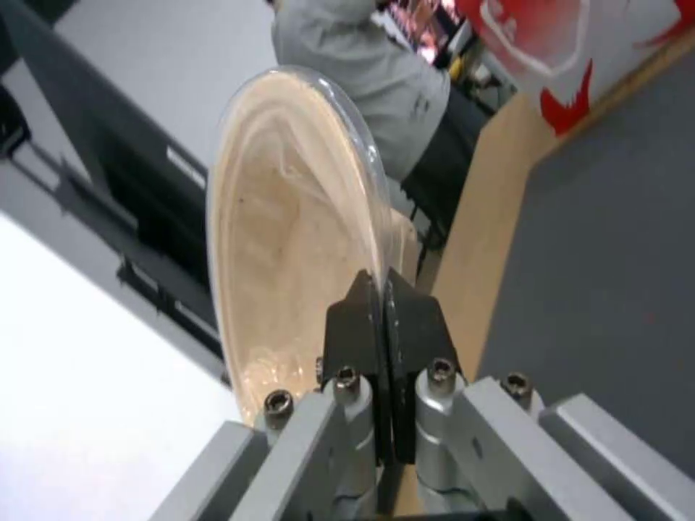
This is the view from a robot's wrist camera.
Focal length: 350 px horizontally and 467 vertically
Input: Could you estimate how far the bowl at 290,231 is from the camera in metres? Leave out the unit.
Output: 0.188
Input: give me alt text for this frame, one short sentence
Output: A gripper pinches the rim of a clear, rounded container in a room with a person in a grey top behind it.
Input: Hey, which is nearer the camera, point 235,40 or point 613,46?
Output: point 613,46
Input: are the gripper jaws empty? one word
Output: No
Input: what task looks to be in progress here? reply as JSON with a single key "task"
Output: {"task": "holding a clear plastic bowl-like container by its rim, possibly to move it"}
